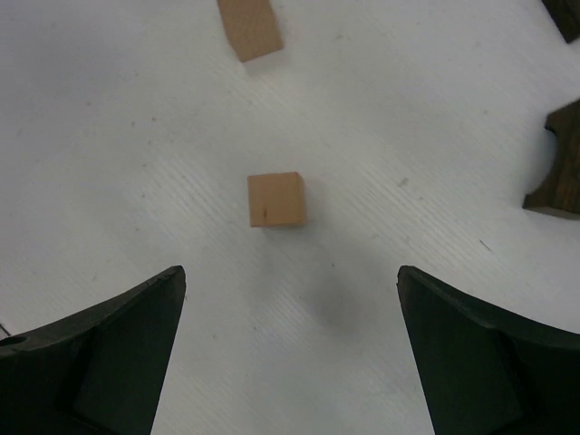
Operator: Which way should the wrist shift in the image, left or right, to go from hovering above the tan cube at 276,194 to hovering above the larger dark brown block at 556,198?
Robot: right
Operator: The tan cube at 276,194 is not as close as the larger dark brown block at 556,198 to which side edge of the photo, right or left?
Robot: right
